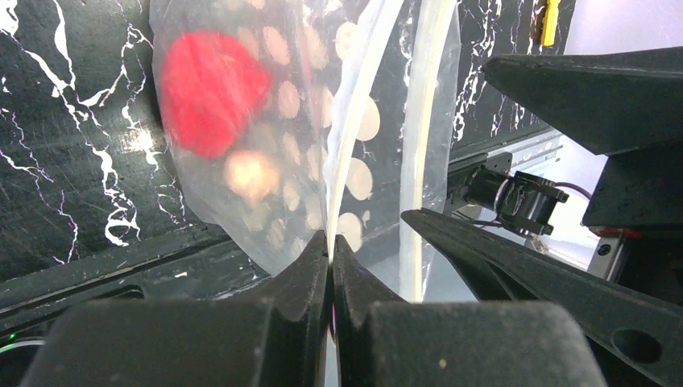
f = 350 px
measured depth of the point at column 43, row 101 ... 25 centimeters
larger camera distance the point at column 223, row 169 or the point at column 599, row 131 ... the point at column 223, row 169
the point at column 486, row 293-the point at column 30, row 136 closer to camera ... the point at column 486, row 293
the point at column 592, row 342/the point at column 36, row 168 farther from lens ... the point at column 36, row 168
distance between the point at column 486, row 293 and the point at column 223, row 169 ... 25 centimeters
